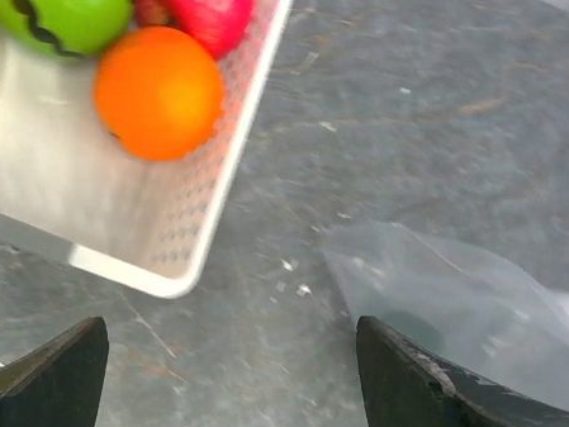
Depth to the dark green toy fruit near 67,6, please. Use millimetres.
I'd say 251mm.
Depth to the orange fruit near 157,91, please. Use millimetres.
I'd say 268mm.
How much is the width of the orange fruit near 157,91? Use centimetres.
7.2cm, roughly.
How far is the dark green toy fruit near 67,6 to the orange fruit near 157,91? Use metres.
My estimate is 0.061m.
